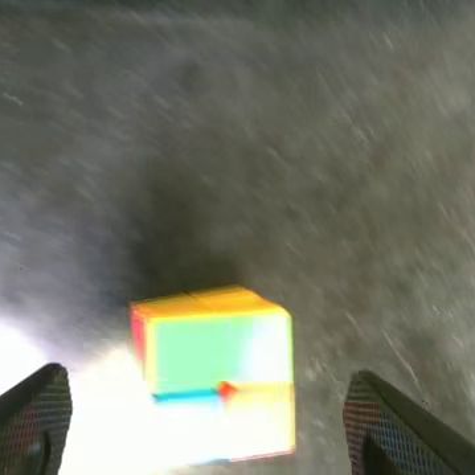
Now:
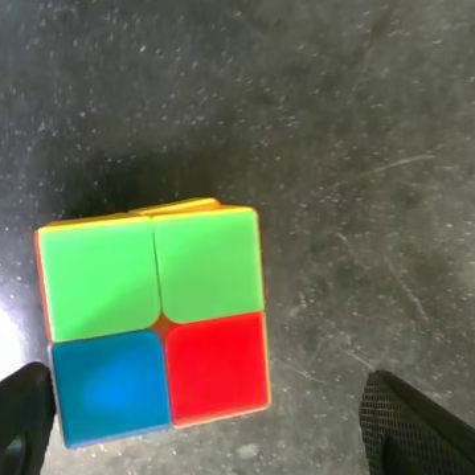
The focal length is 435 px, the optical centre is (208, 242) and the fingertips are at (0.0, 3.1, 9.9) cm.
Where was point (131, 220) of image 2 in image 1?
[208, 314]
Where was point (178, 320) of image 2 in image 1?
[233, 381]
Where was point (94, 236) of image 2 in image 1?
[185, 323]
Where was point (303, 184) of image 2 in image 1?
[319, 276]
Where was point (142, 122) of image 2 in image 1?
[203, 230]
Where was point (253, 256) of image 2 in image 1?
[287, 342]
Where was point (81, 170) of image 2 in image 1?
[156, 264]
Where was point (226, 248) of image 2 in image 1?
[266, 333]
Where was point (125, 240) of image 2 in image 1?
[203, 326]
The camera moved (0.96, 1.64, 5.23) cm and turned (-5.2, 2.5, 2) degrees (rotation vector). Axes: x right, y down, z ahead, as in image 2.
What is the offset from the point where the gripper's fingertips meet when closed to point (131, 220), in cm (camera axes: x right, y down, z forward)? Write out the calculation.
Match in image 1: (208, 314)
Lens distortion: small
With the camera's turn undone = (208, 314) rotated by (5.2, -2.5, -2) degrees = (191, 274)
Shift in x = 191 - 131 = 60 px
Pixels from centre = 191 - 208 = -17 px
Depth = (focal length * move right - pixels from centre * move ahead) / shift = (435 * 0.96 - (-17) * 5.23) / 60 = (417.6 - (-88.91)) / 60 = 506.51 / 60 = 8.4 cm
Right of the camera = (x - centre x) * depth / focal length = (131 - 208) * 8.4 / 435 = -1.5 cm
Down from the camera = (y - centre y) * depth / focal length = (220 - 242) * 8.4 / 435 = -0.4 cm
From the fingertips = (right, down, depth) - fingertips = (-1.5, -0.4, 8.4) - (0.0, 3.1, 9.9) = (-1.5, -3.5, -1.5) cm
If I closed now, would that point be between the fingertips? no
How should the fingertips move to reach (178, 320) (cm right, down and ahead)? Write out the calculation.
Match in image 1: (233, 381)
Lens distortion: small
With the camera's turn undone = (233, 381) rotated by (5.2, -2.5, -2) degrees = (218, 338)
Shift in x = 218 - 178 = 40 px
Pixels from centre = 218 - 208 = 10 px
Depth = (focal length * move right - pixels from centre * move ahead) / shift = (435 * 0.96 - 10 * 5.23) / 40 = (417.6 - 52.3) / 40 = 365.3 / 40 = 9.1 cm
Right of the camera = (x - centre x) * depth / focal length = (178 - 208) * 9.1 / 435 = -0.6 cm
Down from the camera = (y - centre y) * depth / focal length = (320 - 242) * 9.1 / 435 = 1.6 cm
From the fingertips = (right, down, depth) - fingertips = (-0.6, 1.6, 9.1) - (0.0, 3.1, 9.9) = (-0.6, -1.5, -0.8) cm
If I closed now, would that point be between the fingertips? maybe
